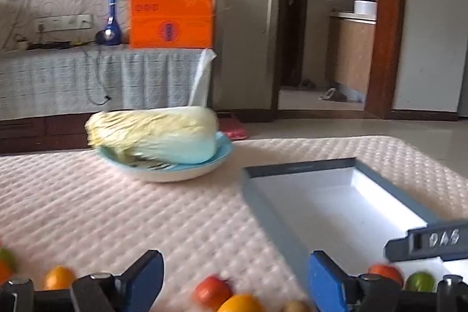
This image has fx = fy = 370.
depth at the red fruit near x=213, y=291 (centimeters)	28.7
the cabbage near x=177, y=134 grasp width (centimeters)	7.4
